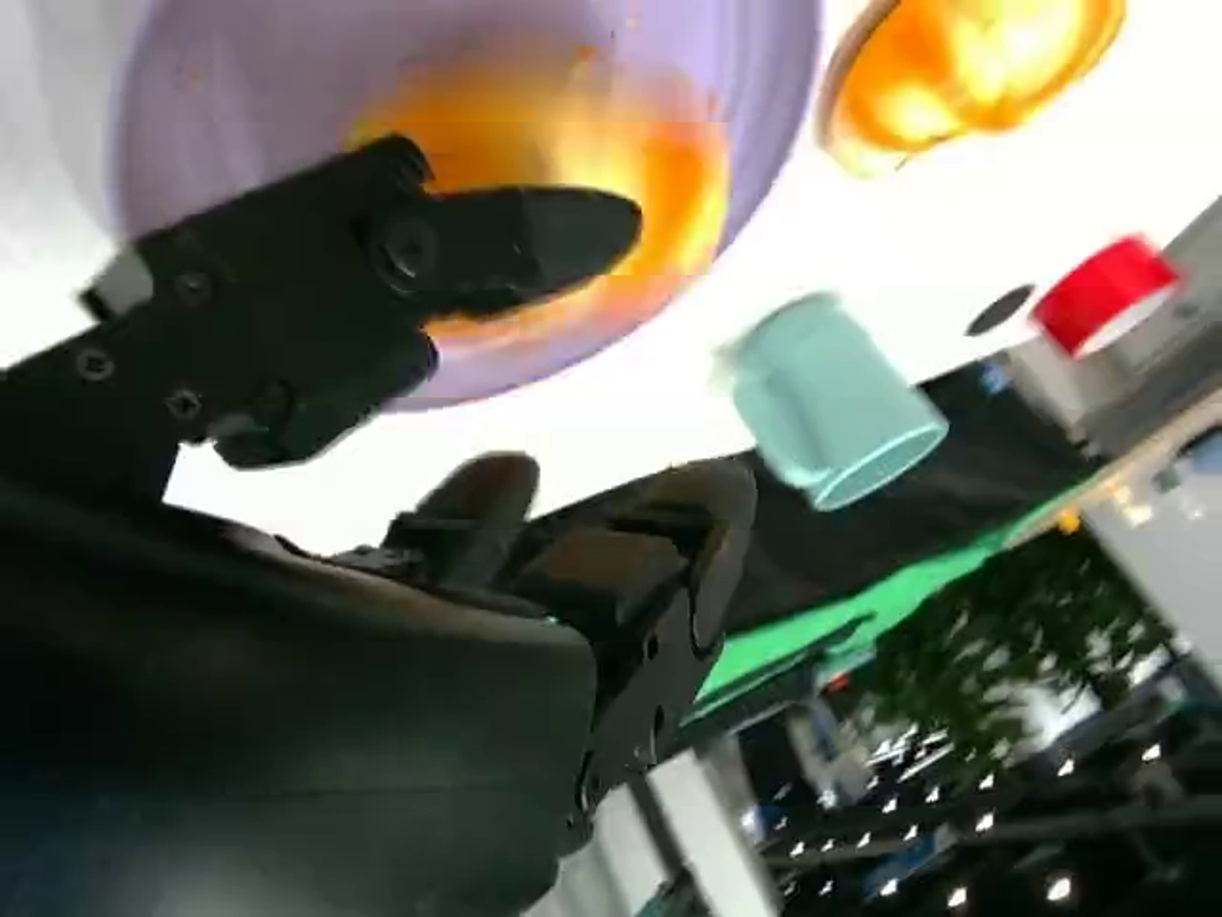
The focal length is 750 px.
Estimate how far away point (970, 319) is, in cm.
54.2
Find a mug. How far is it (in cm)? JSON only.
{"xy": [833, 415], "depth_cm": 36.6}
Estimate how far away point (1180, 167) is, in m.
0.479
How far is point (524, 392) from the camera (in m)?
0.350
